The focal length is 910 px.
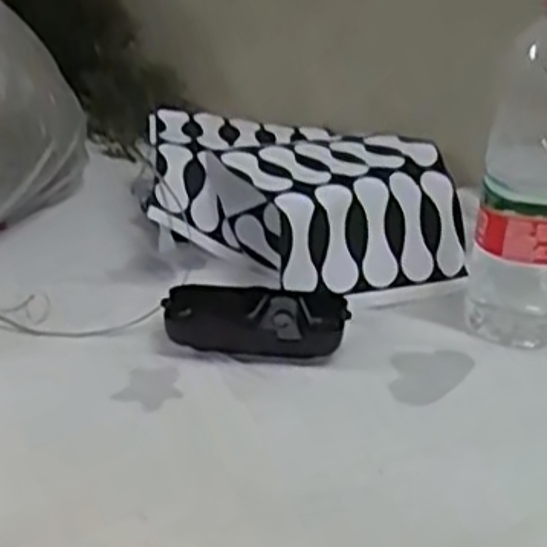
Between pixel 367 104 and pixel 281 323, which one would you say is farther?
pixel 367 104

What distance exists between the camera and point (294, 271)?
0.582 meters

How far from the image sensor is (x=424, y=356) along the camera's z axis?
1.831 ft

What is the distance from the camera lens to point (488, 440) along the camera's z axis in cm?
49.1

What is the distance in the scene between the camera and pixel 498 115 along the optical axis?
54.1cm

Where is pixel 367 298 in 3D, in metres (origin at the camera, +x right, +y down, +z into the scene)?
(0.061, 0.017, 0.604)

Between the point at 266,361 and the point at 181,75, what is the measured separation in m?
0.435

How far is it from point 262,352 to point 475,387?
126mm

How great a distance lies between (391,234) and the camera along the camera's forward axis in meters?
0.620

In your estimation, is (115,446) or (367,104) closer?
(115,446)

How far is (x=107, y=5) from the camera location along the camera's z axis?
3.381 feet

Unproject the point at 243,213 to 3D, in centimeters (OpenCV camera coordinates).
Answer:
(-2.3, -4.4, 67.2)

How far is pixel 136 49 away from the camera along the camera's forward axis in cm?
92.7

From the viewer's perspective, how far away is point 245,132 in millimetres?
749

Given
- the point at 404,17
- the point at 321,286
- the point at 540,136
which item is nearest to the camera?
the point at 540,136

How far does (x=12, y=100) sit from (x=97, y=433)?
11.90 inches

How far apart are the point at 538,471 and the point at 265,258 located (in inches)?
10.70

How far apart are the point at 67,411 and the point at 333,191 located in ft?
0.753

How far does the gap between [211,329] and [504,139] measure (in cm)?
20.4

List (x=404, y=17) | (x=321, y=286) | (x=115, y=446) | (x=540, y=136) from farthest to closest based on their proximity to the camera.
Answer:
(x=404, y=17)
(x=321, y=286)
(x=540, y=136)
(x=115, y=446)

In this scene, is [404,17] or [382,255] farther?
[404,17]

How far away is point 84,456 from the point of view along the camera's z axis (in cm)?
46.0

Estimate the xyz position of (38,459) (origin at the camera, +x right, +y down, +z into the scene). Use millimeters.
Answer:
(-121, 96, 456)
